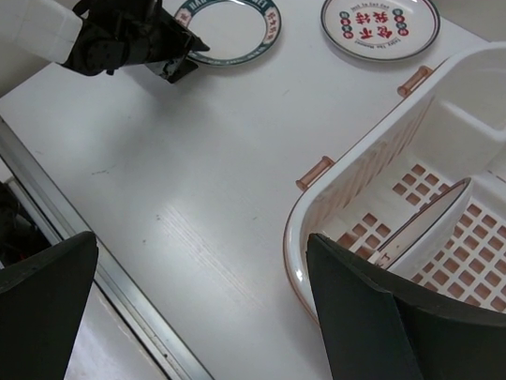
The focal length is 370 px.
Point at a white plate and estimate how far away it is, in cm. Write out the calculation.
Location: (379, 20)
Edges: (321, 20), (439, 20)
Size in the image = 439 - 321 = 118 px
True size ~ 19.8 cm
Distance from the camera = focal length * true size / size in the image = 370 * 19.8 / 118 = 62.1 cm
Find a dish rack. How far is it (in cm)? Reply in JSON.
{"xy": [442, 137], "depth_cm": 48.0}
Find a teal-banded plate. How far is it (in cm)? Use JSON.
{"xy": [236, 20], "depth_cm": 68.3}
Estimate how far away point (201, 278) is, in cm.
50.0
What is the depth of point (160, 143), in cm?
59.5
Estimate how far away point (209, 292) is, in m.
0.491
